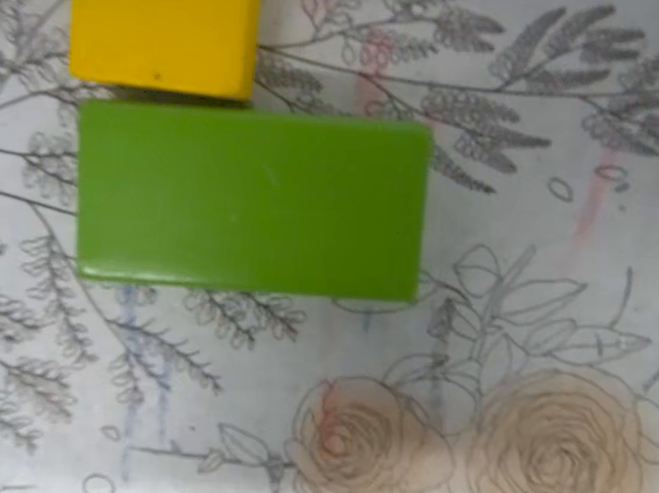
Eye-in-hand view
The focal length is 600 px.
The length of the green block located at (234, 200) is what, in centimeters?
5.9 cm
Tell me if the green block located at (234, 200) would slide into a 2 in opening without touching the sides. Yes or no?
yes
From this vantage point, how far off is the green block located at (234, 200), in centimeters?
10.1 cm
